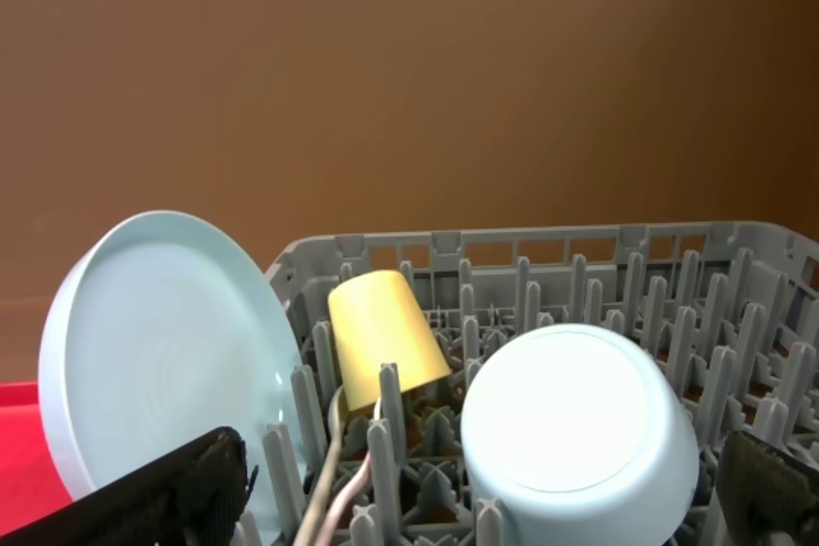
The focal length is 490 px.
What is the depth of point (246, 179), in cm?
57.0
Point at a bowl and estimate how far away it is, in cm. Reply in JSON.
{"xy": [577, 434], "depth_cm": 21.4}
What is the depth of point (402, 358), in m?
0.318
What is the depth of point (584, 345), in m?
0.248
